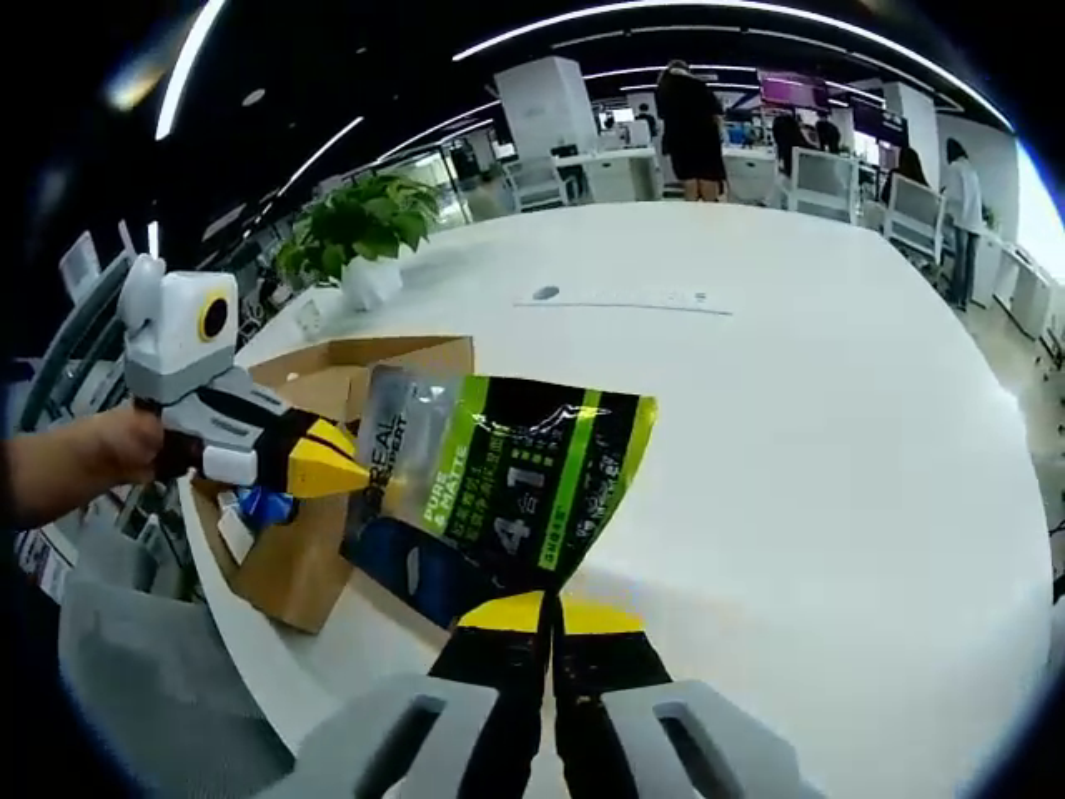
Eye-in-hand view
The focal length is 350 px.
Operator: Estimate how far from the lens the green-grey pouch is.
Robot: 0.141m
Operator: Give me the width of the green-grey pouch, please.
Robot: 0.083m
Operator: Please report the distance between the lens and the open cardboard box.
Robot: 0.214m
